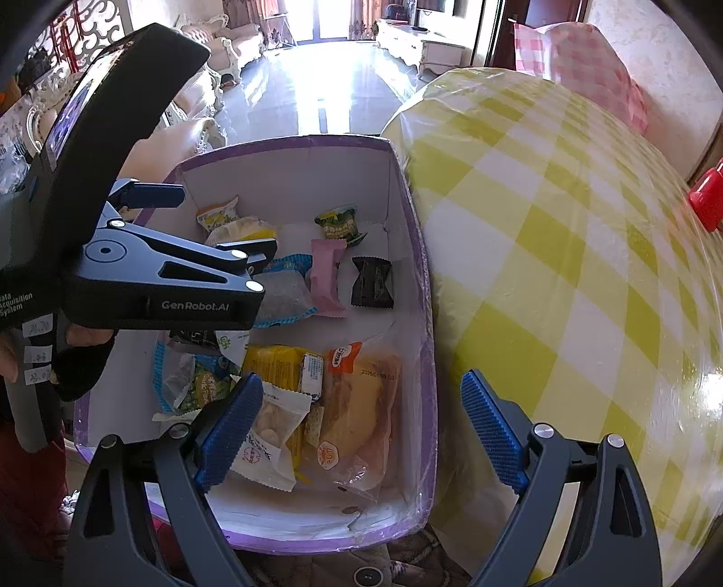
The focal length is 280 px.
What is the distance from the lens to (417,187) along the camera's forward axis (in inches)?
7.66

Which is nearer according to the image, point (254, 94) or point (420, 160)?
point (420, 160)

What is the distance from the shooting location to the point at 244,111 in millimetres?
1824

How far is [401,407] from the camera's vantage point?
7.73 inches

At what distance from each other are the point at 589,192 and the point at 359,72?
311.3cm

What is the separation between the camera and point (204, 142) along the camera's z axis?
90.2 centimetres

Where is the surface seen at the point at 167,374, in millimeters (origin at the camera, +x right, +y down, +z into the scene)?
(-190, 72, 213)

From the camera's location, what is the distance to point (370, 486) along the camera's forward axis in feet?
0.54

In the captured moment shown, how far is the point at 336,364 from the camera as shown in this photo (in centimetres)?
19.7

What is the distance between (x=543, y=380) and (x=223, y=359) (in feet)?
0.77

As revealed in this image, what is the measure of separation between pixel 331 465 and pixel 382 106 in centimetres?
233.9

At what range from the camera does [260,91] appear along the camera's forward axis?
2.05 metres

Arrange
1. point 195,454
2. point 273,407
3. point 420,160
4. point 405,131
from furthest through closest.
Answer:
point 405,131 > point 420,160 > point 273,407 > point 195,454

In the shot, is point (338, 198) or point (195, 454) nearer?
point (195, 454)

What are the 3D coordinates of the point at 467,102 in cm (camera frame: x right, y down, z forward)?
(13.7, -26.2, 28.2)

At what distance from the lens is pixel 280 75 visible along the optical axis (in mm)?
2292

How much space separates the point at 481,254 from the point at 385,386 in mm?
117

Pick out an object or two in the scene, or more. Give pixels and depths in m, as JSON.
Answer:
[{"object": "pink bar", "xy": [326, 280], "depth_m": 0.275}, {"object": "orange bread bag", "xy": [357, 416], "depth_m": 0.189}]
